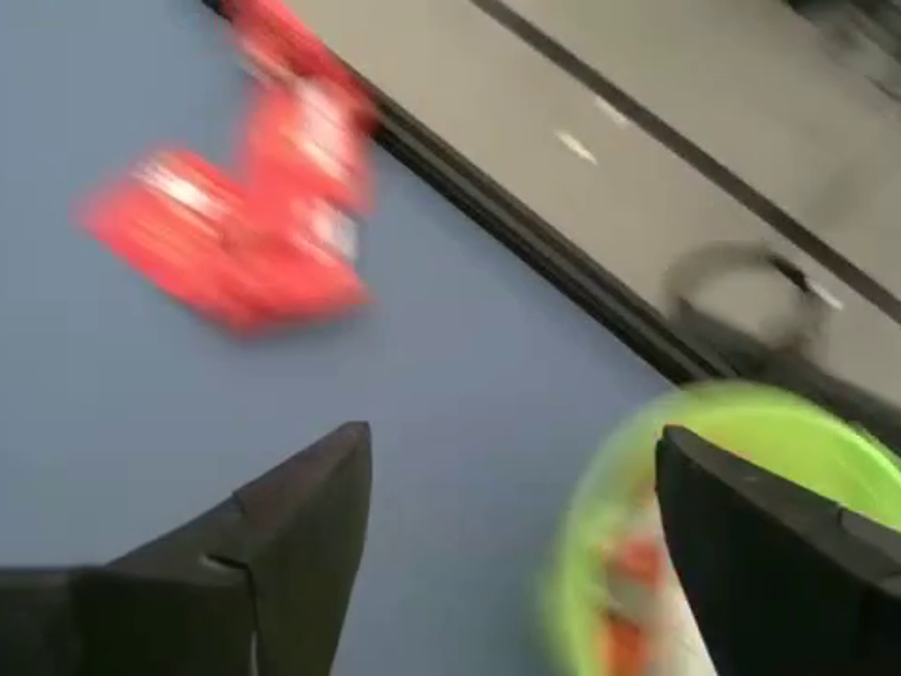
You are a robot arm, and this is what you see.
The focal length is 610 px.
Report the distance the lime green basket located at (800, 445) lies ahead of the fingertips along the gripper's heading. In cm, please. 11.0 cm
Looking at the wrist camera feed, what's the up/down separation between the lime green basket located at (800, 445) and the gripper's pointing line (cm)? Down 6.5 cm
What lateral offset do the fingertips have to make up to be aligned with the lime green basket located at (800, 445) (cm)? Right 12.1 cm
